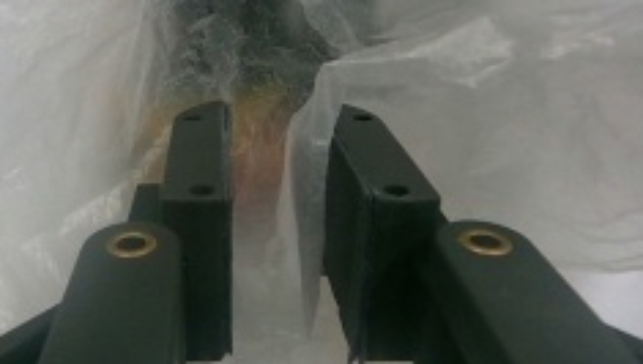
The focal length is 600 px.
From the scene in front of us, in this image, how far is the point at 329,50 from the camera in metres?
0.134

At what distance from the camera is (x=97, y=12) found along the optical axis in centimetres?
13.8

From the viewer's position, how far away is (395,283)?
84 mm

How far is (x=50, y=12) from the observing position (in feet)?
0.451

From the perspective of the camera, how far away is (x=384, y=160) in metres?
0.091

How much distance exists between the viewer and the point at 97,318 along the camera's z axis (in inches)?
2.31

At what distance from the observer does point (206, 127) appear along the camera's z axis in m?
0.098

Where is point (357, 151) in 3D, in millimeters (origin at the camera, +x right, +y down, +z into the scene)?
(5, -5, 93)

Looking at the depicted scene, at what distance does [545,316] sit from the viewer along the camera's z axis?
0.212ft

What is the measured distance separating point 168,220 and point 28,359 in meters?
0.024

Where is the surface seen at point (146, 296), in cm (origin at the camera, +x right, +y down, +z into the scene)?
(-1.9, 1.2, 6.2)

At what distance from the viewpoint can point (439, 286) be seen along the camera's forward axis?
74mm

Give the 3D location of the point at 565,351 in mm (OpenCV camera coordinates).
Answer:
(22, 16, 60)
